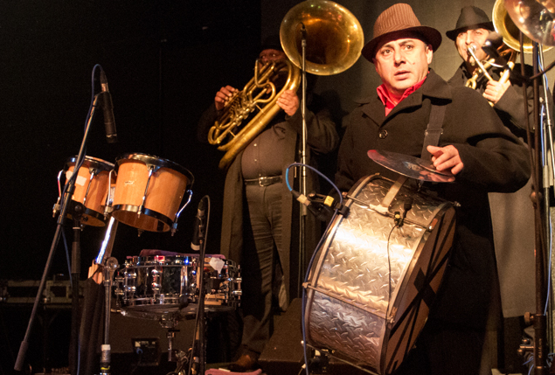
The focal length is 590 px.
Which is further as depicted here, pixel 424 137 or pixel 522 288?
pixel 522 288

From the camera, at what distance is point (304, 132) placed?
399 centimetres

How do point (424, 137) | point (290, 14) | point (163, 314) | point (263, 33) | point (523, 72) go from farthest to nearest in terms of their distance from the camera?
1. point (263, 33)
2. point (290, 14)
3. point (163, 314)
4. point (424, 137)
5. point (523, 72)

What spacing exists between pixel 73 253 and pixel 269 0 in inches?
120

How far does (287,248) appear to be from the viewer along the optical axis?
4074mm

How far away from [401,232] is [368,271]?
0.58 feet

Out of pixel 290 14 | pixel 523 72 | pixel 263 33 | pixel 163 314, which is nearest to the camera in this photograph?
pixel 523 72

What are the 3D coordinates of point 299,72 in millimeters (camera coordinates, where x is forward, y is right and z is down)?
(4365, 162, -849)

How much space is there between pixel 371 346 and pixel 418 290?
0.25m

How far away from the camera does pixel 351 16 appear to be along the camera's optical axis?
409 centimetres

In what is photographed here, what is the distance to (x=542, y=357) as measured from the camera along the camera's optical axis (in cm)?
169

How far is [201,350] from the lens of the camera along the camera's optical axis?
2.73m

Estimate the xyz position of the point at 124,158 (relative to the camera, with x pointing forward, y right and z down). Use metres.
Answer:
(3.43, -0.89, -0.17)

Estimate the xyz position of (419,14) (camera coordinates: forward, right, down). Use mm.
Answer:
(4427, 1070, -1300)

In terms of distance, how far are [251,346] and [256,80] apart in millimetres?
2008

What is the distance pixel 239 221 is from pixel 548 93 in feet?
7.40

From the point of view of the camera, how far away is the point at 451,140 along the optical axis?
7.20ft

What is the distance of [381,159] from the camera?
190 centimetres

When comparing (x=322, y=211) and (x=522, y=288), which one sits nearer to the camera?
(x=322, y=211)

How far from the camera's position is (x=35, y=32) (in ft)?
17.1

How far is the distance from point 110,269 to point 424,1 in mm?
2997

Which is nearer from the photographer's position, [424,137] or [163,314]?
[424,137]

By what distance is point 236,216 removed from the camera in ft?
14.0
